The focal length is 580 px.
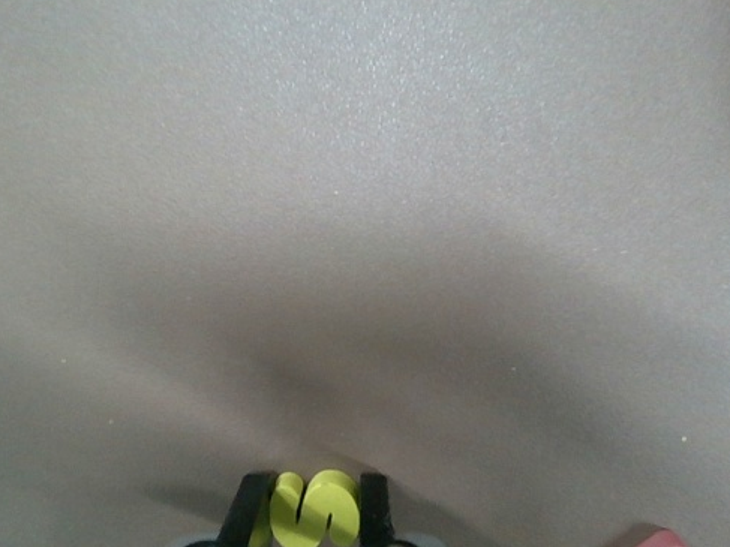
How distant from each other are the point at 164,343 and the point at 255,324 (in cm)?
2.6

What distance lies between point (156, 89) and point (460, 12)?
7.5 cm

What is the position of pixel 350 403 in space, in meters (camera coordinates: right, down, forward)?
(-0.004, 0.034, 0.152)

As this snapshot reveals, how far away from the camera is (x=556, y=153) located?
14.0 centimetres

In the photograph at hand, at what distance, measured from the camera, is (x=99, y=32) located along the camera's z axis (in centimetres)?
14.1

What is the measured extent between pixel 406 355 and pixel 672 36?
0.10 meters

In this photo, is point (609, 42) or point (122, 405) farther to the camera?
point (122, 405)

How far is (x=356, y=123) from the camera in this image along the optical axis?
141 mm

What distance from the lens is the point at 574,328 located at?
146mm

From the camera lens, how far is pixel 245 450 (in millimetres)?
156

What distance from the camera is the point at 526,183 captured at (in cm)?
14.1

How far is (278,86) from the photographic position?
0.14 meters

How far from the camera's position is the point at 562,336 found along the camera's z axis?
5.76 inches

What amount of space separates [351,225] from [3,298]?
96mm

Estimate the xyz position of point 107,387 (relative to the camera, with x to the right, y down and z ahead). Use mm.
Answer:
(-70, 31, 155)

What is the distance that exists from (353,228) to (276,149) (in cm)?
2.7

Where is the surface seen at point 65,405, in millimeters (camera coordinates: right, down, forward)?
(-83, 36, 156)

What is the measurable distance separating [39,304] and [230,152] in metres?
0.07

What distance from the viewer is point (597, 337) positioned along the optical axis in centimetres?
14.6
